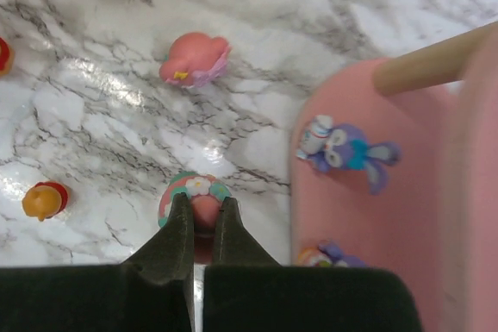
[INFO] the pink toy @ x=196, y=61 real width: 1.7 inches.
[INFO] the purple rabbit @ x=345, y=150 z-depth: 9.8 inches.
